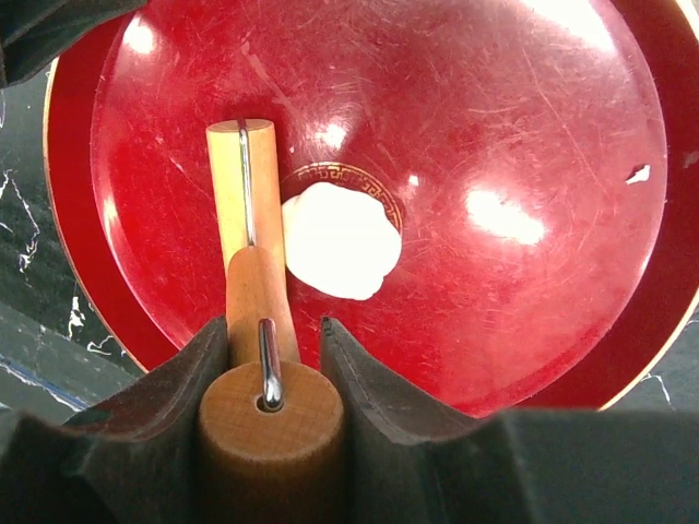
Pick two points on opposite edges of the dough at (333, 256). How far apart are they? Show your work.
True size ≈ 5.4 cm
Edge pixels: (323, 292), (352, 191)
Apparent size = √((352 - 323)² + (292 - 191)²) = 105 px
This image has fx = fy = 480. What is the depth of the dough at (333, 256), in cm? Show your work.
Distance from the camera = focal length · true size / apparent size = 480 · 5.4 / 105 = 24.7 cm
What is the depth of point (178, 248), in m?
0.275
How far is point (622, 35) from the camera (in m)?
0.170
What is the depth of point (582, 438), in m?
0.033
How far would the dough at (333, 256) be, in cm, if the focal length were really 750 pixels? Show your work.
Distance from the camera = focal length · true size / apparent size = 750 · 5.4 / 105 = 38.6 cm
